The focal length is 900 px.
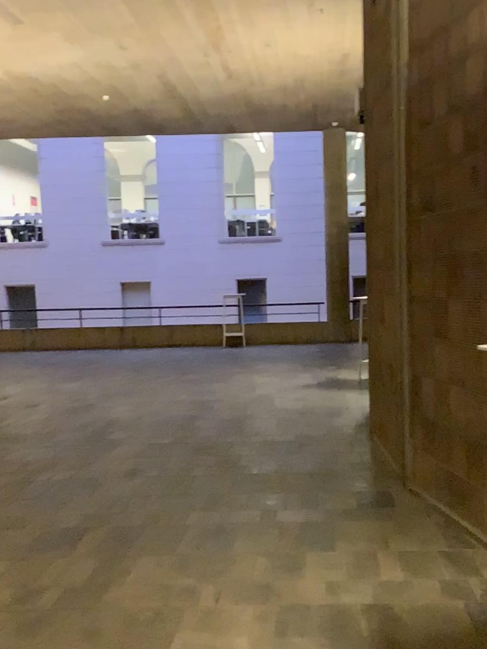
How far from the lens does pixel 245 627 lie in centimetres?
365

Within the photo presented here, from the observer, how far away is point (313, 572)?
432cm

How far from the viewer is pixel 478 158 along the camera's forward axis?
4626 millimetres

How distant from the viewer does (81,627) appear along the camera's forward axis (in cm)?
372

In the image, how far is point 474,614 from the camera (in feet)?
12.1
